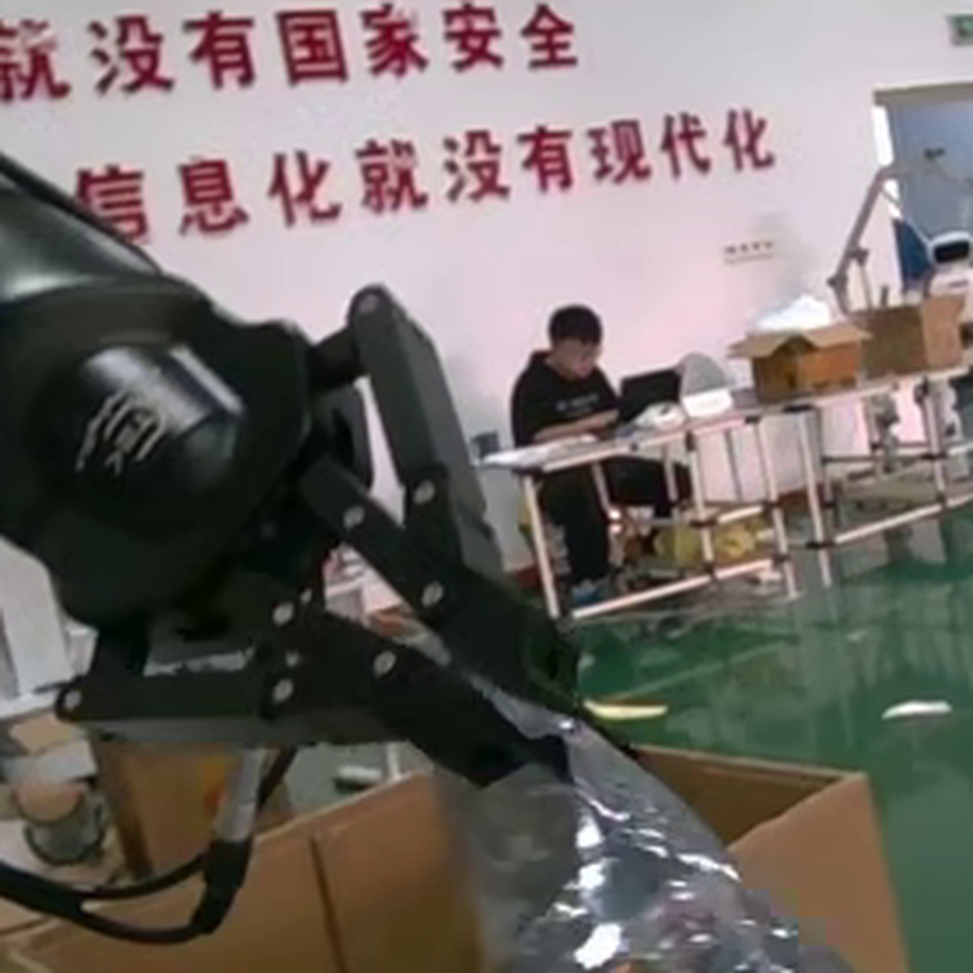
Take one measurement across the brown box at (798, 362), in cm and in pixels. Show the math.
Actual size ≈ 40.6 cm
Edge pixels: (752, 369), (863, 354)
Size in the image = √((863 - 752)² + (369 - 354)²) = 112 px
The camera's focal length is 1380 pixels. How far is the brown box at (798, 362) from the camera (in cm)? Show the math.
Depth = focal length × actual size / size in the image = 1380 × 40.6 / 112 = 500.2 cm
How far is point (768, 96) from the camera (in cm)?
604.9
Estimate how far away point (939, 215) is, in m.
6.59
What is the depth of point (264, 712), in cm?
27.3
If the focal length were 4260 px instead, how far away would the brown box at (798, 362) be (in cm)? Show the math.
Depth = focal length × actual size / size in the image = 4260 × 40.6 / 112 = 1544.2 cm
